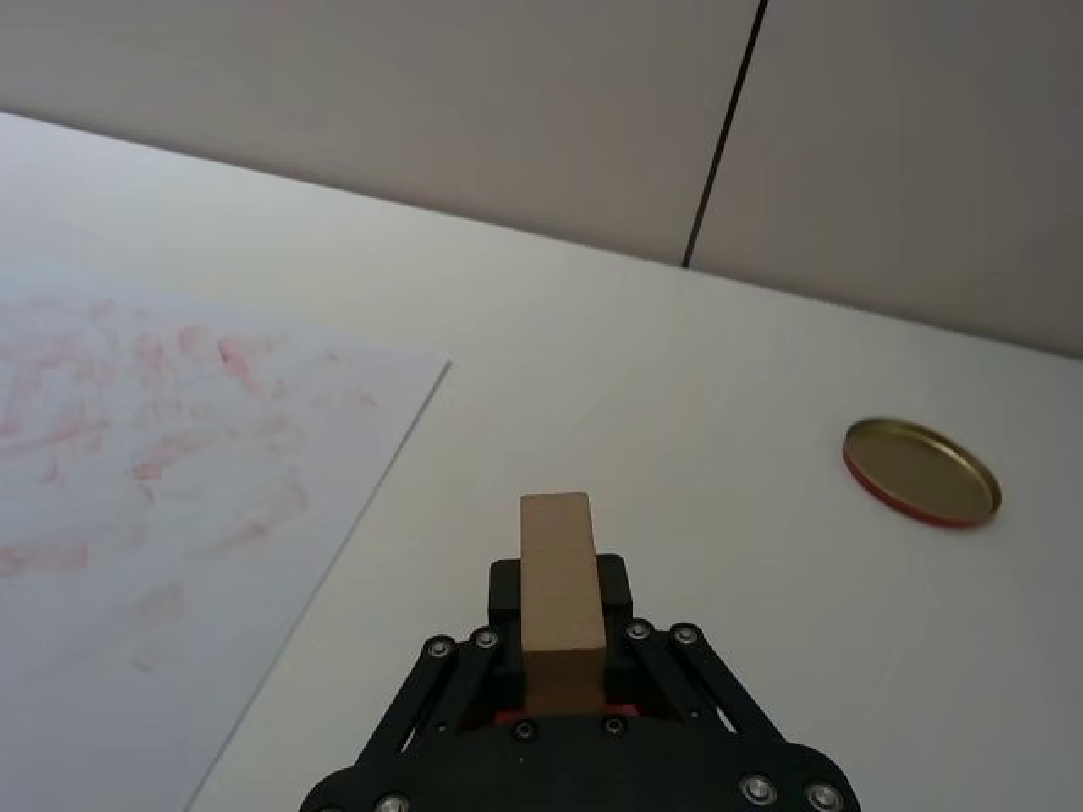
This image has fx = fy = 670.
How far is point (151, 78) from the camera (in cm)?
44.8
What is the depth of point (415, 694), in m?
0.129
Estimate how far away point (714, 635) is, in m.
0.217
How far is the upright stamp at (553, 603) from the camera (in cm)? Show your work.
Actual span ≈ 1.8 cm
Opposite edges: (520, 605), (602, 601)
Apparent span = √((602 − 520)² + (605 − 601)²) = 82 px
Depth = focal length × actual span / apparent span = 670 × 1.8 / 82 = 14.7 cm
